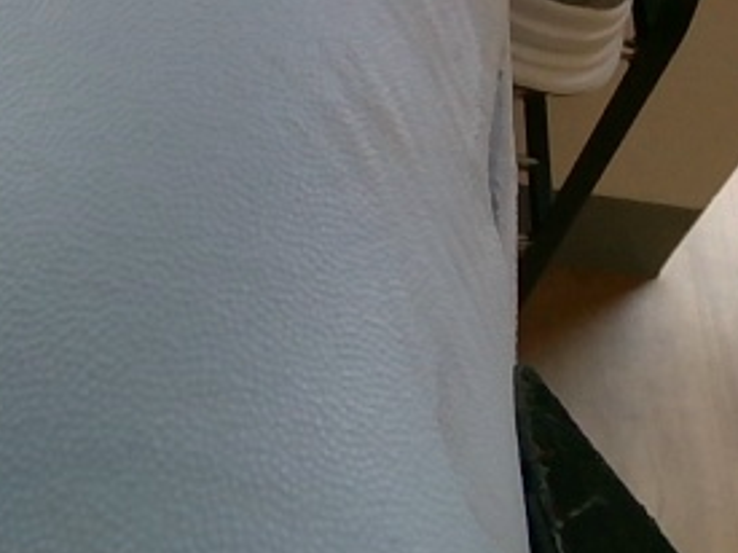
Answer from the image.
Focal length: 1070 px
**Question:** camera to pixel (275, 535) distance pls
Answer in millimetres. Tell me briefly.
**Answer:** The depth is 62 mm.

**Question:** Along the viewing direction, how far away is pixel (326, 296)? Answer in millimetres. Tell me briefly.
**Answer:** It's about 68 mm away.

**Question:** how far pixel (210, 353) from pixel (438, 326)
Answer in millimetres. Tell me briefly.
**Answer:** Best guess: 16 mm.

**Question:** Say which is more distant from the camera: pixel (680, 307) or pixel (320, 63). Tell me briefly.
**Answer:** Pixel (680, 307) is further.

